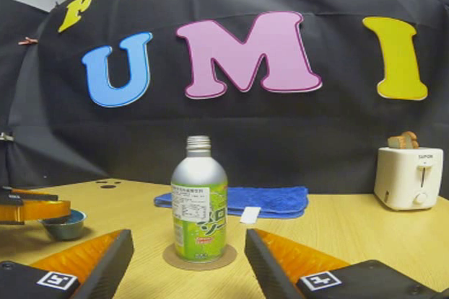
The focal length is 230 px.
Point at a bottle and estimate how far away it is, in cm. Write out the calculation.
Position in the image: (200, 208)
Edge pixels: (171, 199), (227, 199)
Apparent size = 227 - 171 = 56 px
True size: about 6.4 cm
Distance = focal length * true size / apparent size = 230 * 6.4 / 56 = 26.3 cm
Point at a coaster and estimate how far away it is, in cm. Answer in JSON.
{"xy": [200, 266], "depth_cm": 25.0}
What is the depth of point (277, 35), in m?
0.512
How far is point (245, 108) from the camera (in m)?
0.586
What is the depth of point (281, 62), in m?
0.525
